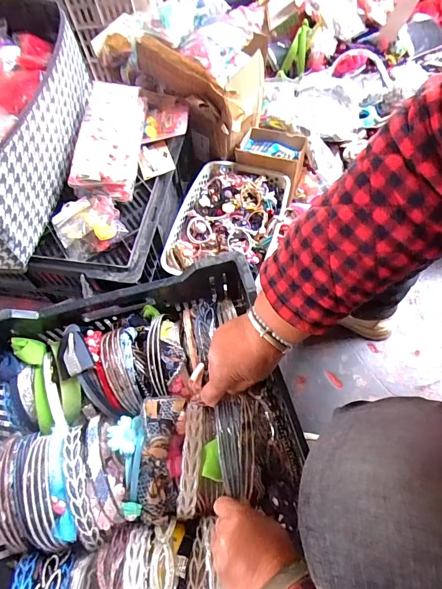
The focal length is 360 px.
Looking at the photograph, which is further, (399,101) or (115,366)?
(399,101)

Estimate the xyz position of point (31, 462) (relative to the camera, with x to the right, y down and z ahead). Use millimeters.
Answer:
(-238, 212, 457)

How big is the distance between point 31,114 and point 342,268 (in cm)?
47.5

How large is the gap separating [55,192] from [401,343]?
0.681m

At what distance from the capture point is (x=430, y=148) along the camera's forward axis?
24.5 cm

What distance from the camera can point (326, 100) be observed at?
34.47 inches

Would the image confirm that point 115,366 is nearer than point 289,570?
No

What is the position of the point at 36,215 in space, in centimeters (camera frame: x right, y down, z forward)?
(-29.2, -12.5, 57.7)

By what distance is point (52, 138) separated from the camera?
57.8 cm

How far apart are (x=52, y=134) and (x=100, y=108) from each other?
10.8 cm

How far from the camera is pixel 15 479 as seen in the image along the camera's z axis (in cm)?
45.5

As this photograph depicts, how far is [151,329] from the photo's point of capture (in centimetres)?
54.0

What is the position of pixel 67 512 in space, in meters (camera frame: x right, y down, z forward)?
(-0.180, 0.255, 0.425)

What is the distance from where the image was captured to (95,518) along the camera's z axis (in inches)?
17.29

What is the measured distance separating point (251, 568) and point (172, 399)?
225mm

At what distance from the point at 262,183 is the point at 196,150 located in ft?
0.618

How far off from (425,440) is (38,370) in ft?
1.633

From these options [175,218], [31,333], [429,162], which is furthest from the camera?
[175,218]

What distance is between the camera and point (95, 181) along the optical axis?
0.574 m

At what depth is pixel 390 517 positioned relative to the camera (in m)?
0.183

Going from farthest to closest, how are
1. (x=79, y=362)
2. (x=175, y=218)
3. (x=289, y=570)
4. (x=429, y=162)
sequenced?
(x=175, y=218), (x=79, y=362), (x=289, y=570), (x=429, y=162)

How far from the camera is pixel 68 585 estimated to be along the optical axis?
1.380ft

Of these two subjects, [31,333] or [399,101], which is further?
[399,101]
